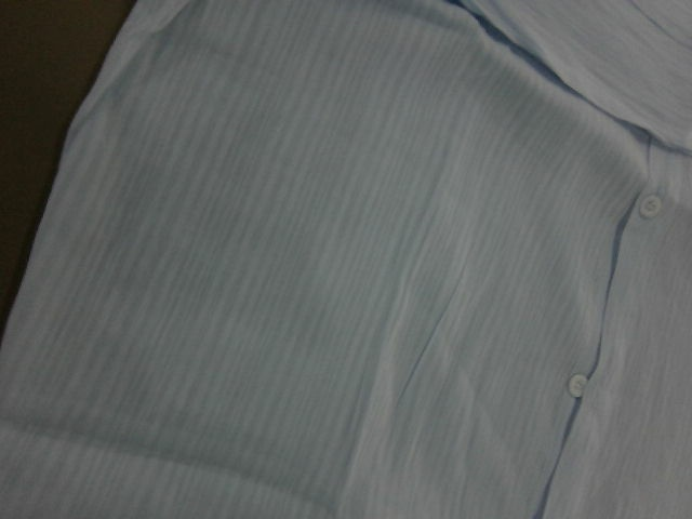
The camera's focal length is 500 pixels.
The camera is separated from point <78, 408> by 18.7 centimeters.
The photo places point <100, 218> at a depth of 18.9 centimeters.
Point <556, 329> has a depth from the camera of 25.5 centimeters.
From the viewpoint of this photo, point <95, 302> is 18.9 centimeters away.
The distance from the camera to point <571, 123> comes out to 26.1 centimeters.
